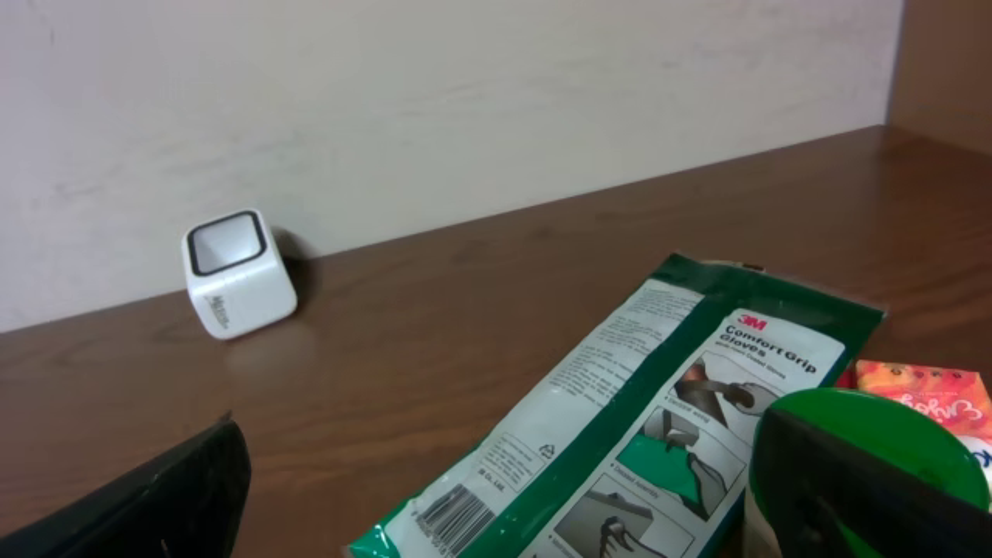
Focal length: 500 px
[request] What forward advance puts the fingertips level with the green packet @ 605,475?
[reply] 11.5 cm
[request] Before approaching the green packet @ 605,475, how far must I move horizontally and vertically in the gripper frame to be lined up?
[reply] Right 5.6 cm and down 12.3 cm
